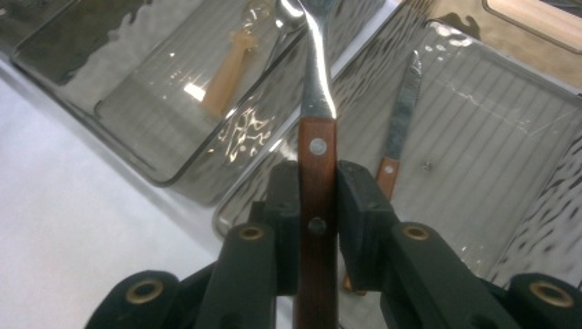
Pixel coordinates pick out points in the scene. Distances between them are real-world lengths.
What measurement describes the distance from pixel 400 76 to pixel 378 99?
0.101 ft

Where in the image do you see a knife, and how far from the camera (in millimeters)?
[404,103], 249 millimeters

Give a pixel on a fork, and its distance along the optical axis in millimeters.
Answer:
(317, 147), 85 millimeters

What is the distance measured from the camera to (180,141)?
0.251 meters

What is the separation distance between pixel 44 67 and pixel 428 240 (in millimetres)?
269

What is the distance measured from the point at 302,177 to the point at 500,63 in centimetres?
26.0

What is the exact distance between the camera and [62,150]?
0.258 meters

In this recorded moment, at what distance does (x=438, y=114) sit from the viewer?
24.5 cm

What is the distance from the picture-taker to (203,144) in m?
0.167

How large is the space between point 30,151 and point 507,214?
0.391 metres

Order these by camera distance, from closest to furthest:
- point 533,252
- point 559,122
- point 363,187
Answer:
point 363,187
point 533,252
point 559,122

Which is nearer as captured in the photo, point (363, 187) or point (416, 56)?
point (363, 187)

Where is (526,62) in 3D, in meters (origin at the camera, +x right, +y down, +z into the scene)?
(0.198, -0.086, 0.249)

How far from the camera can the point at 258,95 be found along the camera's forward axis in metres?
0.183

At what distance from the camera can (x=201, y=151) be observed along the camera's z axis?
16.6 centimetres

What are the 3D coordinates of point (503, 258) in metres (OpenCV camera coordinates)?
(0.146, 0.065, 0.204)

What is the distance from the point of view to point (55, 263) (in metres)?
0.227

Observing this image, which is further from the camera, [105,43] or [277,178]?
[105,43]

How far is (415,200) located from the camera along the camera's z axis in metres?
0.223
